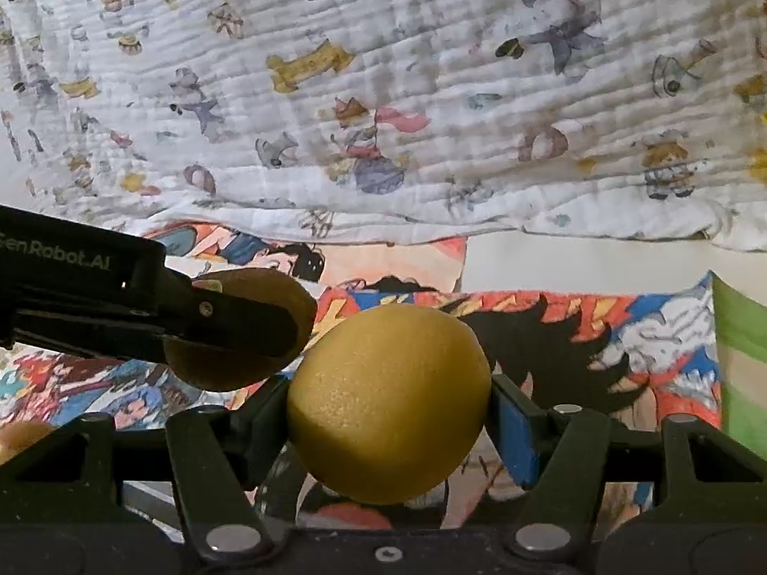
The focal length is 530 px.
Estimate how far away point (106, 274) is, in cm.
12.2
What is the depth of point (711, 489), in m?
0.060
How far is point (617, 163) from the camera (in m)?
0.335
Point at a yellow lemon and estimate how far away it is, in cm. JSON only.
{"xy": [384, 387], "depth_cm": 11.5}
